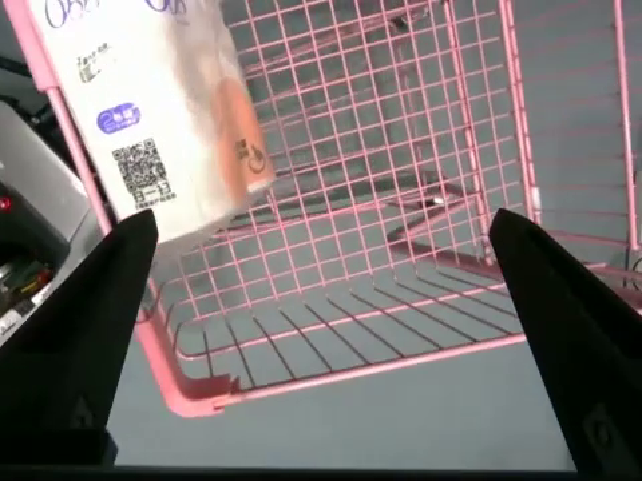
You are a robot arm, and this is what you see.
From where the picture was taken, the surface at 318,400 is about 110 cm away.
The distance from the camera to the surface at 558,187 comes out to 114 cm.
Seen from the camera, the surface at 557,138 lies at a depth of 111 cm.
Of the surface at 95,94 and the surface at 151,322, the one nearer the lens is the surface at 95,94.
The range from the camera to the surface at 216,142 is 25 cm.
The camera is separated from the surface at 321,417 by 111 cm.
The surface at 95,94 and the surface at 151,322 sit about 15 cm from each other.
